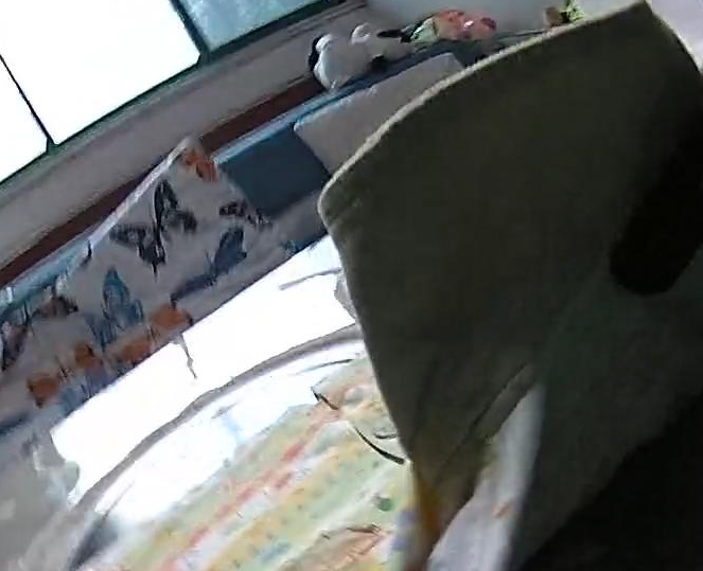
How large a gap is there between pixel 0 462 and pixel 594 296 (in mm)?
1810

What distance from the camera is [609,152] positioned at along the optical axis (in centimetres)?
18.4

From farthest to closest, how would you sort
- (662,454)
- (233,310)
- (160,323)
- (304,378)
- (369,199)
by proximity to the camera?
1. (160,323)
2. (233,310)
3. (304,378)
4. (662,454)
5. (369,199)

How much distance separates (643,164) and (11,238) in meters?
2.826

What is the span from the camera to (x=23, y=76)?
2.873 metres

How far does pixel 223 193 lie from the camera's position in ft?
7.236

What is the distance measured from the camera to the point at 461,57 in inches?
102.99

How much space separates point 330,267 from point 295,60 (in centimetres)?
270.1

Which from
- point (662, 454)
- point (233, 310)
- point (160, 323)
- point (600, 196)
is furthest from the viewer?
point (160, 323)

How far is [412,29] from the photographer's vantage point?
2753 mm

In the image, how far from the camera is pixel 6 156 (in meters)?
2.863

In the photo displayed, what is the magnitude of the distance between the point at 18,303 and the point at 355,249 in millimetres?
2085

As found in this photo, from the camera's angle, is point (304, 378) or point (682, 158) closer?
point (682, 158)

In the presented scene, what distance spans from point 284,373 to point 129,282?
1.657 metres

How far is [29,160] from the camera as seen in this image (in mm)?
2902

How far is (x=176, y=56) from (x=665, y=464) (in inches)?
125.61

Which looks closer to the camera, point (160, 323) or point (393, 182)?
point (393, 182)

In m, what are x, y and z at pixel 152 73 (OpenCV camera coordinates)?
(-0.804, -0.904, 3.114)

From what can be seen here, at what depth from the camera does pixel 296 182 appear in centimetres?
237.4

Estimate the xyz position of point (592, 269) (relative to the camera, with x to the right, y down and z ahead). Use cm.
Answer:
(6.2, -0.6, 20.1)

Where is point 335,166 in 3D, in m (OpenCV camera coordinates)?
(-0.049, -0.364, 2.388)

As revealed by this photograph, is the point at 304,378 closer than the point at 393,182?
No

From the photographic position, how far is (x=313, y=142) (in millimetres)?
2375
